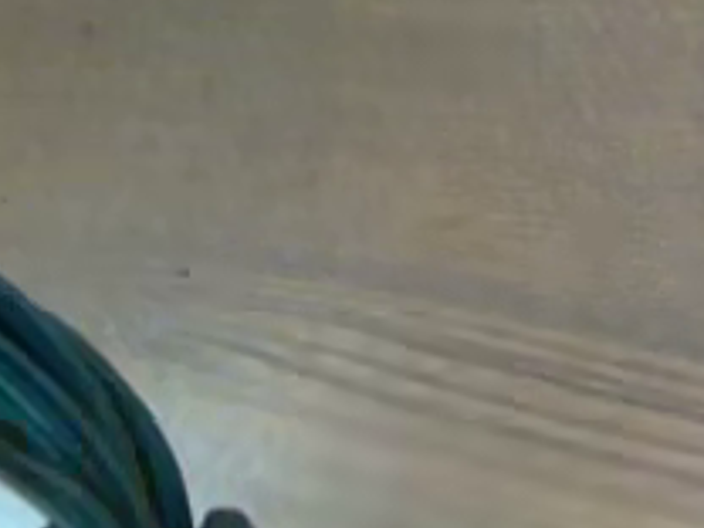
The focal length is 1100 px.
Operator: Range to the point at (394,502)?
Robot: ~39.7 cm
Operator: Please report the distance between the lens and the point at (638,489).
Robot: ~36.4 cm
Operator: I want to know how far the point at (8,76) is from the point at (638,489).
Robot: ~31.6 cm
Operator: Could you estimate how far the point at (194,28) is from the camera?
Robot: ~44.6 cm
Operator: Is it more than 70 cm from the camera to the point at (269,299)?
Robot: No
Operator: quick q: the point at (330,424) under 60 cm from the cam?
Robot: Yes
